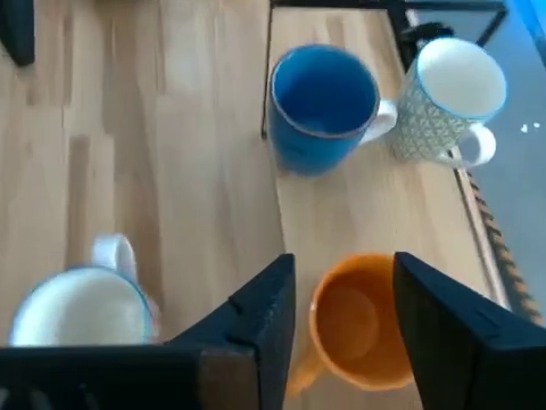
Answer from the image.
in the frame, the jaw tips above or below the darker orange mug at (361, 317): above
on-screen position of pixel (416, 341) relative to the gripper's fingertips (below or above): below
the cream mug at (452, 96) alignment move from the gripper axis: right: 10.7 centimetres, up: 3.3 centimetres
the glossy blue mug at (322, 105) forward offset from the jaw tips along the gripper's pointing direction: 24.7 centimetres
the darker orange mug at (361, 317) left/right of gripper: right
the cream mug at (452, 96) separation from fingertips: 25.2 centimetres
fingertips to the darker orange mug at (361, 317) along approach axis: 17.7 centimetres
